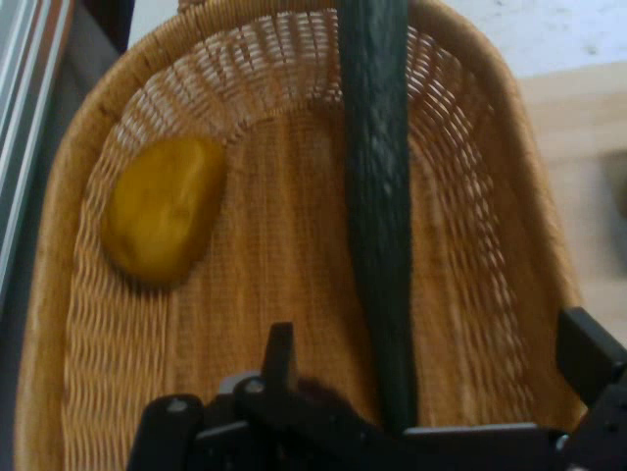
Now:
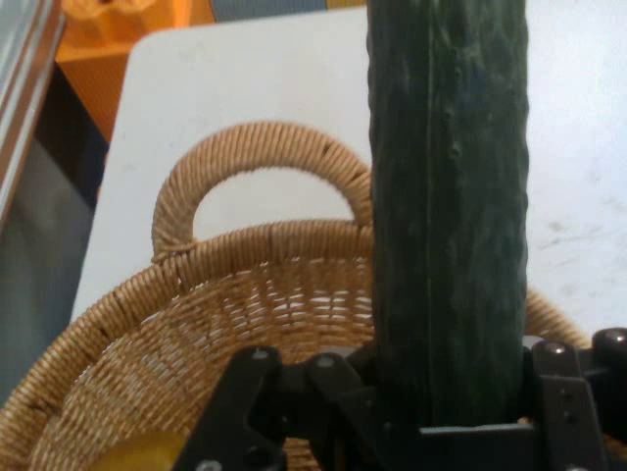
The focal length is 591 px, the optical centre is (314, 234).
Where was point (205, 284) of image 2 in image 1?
[218, 34]
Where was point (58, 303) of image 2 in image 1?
hidden
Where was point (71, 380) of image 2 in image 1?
[126, 96]
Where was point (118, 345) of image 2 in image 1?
[157, 78]
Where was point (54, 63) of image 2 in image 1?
out of view
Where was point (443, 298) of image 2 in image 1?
moved
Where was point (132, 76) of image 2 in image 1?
out of view
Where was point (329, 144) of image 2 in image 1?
out of view
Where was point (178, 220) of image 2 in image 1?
out of view
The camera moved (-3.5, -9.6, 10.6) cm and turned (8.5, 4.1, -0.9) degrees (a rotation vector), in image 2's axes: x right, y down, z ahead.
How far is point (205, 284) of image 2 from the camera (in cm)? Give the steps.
Same point in image 1: (218, 34)
Lens distortion: small
Without the rotation = (218, 34) rotated by (-8.5, -4.1, 0.9) degrees = (181, 124)
Disparity in y = 124 - 284 = -160 px
Pixels from centre = 124 - 234 = -110 px
Depth = (focal length * move down - pixels from centre * move ahead) / disparity = (591 * (-9.6) - (-110) * 10.6) / (-160) = (-5673.6 - (-1166)) / (-160) = -4507.6 / (-160) = 28.2 cm
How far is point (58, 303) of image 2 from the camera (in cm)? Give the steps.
Same point in image 1: hidden, so can't triangulate
Estimated depth ≈ 78.0 cm
